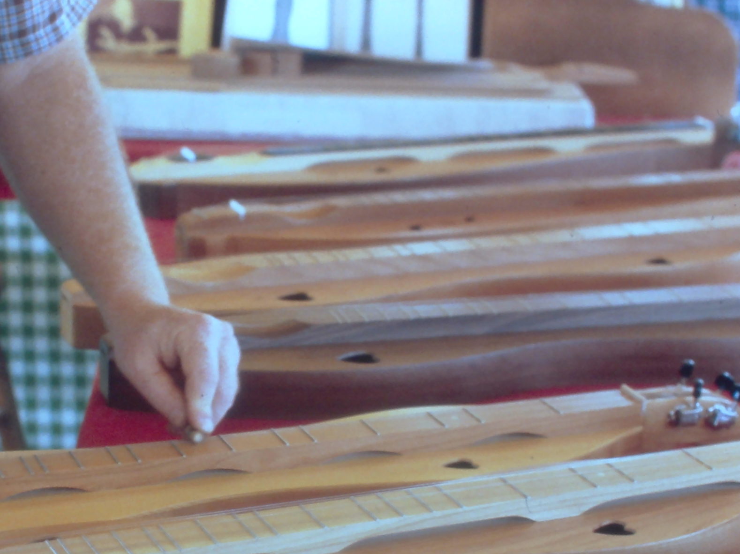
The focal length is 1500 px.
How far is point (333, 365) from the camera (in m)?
1.18
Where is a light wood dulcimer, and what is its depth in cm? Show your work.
Pixel: (420, 163)
Opposite edges: (136, 182), (713, 144)
Span in pixels = √((713 - 136)² + (182 - 144)²) = 578 px
Actual span ≈ 64.3 cm
Distance = focal length × actual span / span in pixels = 1500 × 64.3 / 578 = 166.9 cm
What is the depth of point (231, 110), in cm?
189.4
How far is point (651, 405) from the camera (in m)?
1.09
